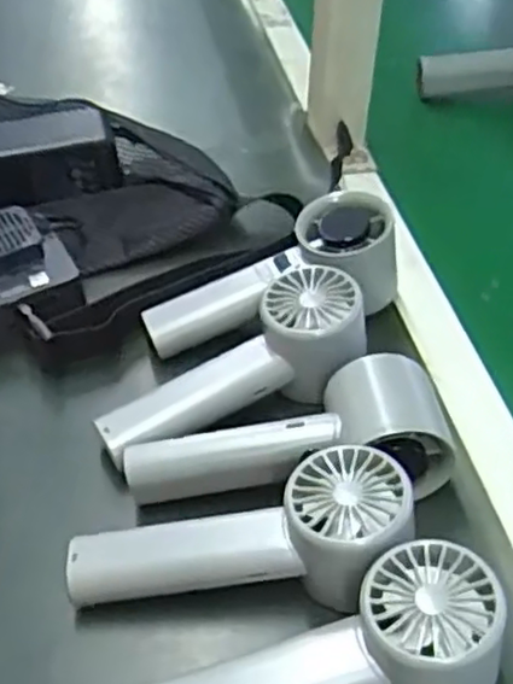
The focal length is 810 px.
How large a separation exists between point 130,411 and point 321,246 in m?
0.152

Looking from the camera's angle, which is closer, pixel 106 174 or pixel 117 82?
pixel 106 174

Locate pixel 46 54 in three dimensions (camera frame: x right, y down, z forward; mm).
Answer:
(-227, -308, 915)

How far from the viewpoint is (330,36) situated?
0.637m

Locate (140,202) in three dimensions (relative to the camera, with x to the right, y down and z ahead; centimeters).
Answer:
(-8.3, -9.9, 59.3)

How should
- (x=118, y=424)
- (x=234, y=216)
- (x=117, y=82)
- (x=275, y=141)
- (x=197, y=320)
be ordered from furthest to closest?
(x=117, y=82) > (x=275, y=141) > (x=234, y=216) > (x=197, y=320) > (x=118, y=424)

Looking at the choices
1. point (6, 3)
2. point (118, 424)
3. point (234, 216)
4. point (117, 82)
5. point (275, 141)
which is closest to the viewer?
point (118, 424)

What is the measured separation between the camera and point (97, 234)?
59.2 centimetres

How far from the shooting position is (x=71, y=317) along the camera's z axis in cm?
49.2

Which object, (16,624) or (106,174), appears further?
(106,174)

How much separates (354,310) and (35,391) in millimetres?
199

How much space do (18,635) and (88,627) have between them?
0.108 feet

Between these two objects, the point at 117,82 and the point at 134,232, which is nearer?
the point at 134,232

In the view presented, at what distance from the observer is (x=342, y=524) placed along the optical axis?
13.45 inches

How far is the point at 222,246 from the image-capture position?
54.9 cm

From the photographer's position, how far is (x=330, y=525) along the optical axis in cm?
34.2

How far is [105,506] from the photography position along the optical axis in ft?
1.413

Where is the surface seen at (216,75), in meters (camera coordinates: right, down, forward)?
(-0.039, -0.263, 0.837)

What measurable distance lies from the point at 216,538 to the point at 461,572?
111mm

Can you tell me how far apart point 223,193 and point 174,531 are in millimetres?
275

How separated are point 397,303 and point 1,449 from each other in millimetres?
256

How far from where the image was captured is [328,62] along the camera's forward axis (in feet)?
2.115

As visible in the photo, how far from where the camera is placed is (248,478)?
0.397 meters
